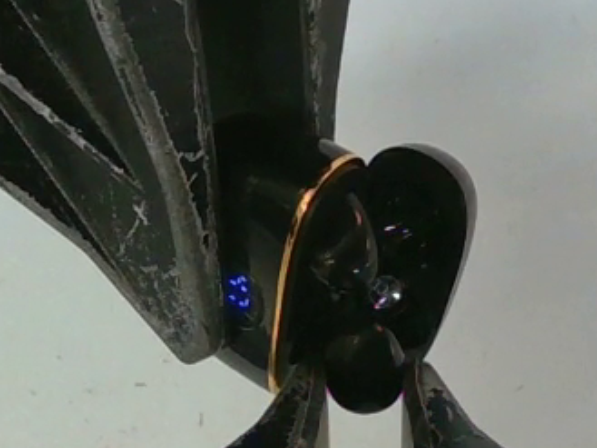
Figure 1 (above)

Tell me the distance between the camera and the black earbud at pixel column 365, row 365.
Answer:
13.6cm
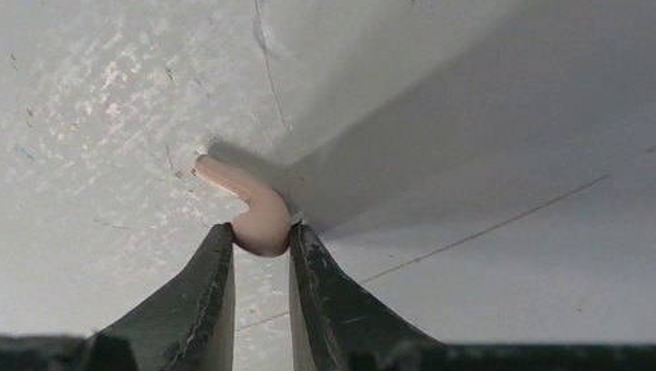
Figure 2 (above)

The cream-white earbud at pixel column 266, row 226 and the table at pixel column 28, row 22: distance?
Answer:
8.1cm
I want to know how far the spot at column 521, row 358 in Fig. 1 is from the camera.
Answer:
53.0cm
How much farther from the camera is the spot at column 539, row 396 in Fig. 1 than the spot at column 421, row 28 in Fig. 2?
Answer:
42.3cm
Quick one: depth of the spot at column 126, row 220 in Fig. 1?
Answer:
13.2cm
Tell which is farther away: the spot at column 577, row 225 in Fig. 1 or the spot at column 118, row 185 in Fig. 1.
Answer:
The spot at column 577, row 225 in Fig. 1
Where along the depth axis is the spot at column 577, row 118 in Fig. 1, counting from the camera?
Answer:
60.1cm
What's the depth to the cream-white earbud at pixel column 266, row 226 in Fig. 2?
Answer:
14.7cm
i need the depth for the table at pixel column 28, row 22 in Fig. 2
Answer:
13.9cm
